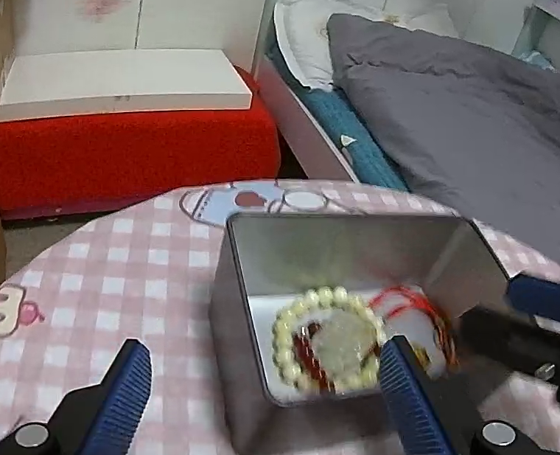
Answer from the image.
The distance from the camera to the surface at x=202, y=46 minus the distance to the surface at x=335, y=178 comes out to 29 centimeters.
The depth of the surface at x=88, y=445 is 7 centimeters.
The surface at x=131, y=349 and the surface at x=212, y=137 are 104 centimeters apart.
A string stretched from the surface at x=88, y=445 to the surface at x=111, y=6 would measure 129 centimeters.
From where the picture was taken, the surface at x=131, y=349 is about 11 centimeters away.
